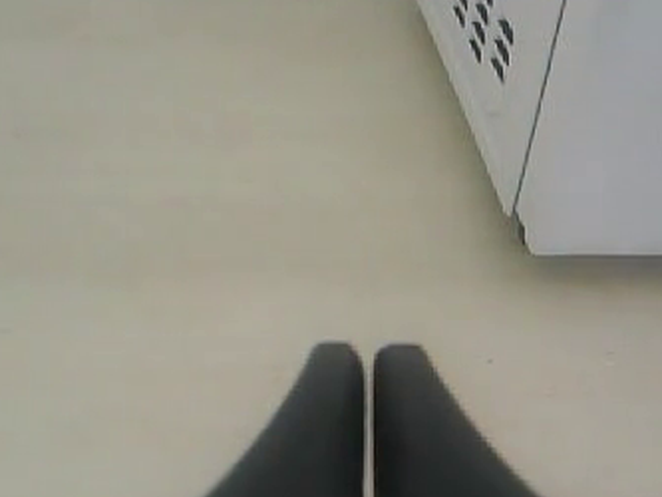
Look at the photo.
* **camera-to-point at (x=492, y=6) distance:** 47.5 cm.
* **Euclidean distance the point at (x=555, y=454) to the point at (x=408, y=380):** 26.8 cm.
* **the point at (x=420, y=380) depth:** 10.4 cm.
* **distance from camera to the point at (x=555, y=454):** 35.4 cm.
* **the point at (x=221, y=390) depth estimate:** 36.8 cm.
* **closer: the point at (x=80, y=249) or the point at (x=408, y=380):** The point at (x=408, y=380).
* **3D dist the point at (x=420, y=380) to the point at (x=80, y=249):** 34.8 cm.
